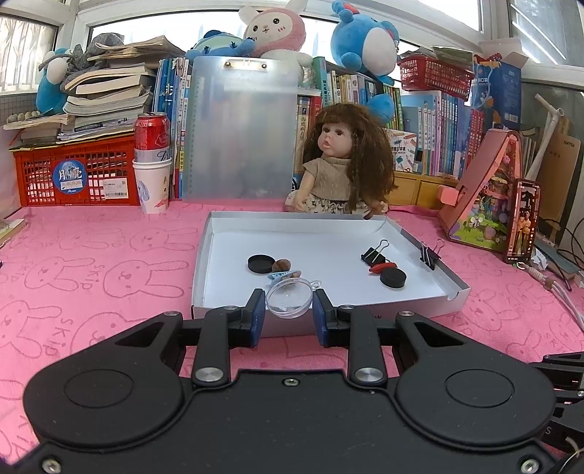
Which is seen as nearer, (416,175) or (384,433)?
(384,433)

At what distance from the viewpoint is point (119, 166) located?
46.7cm

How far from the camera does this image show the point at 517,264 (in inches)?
15.79

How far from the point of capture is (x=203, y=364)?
62 mm

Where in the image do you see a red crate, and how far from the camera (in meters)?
(75, 175), 0.450 meters

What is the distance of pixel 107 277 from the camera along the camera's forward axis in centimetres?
26.9

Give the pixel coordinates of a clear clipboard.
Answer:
(241, 131)

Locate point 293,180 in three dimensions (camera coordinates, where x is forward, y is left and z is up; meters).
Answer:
(0.571, -0.006, 0.105)

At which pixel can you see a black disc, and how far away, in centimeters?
(261,263), 33.0 centimeters

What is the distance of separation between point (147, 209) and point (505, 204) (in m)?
0.709

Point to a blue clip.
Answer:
(279, 276)

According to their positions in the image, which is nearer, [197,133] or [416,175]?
[197,133]

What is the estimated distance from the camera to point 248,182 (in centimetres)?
55.7

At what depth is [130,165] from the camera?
18.52 inches

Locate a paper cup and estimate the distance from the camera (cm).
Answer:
[152,171], 43.2 cm

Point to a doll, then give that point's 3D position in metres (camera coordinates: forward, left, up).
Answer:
(343, 164), at (0.488, -0.097, 0.120)

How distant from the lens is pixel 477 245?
462 mm

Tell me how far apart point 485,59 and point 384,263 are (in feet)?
2.718

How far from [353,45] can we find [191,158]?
45.1cm

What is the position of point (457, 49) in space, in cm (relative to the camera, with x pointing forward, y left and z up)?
(42.4, -37.3, 40.6)

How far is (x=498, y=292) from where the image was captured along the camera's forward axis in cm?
31.8

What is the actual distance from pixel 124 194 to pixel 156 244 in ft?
0.732

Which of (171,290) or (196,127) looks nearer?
(171,290)
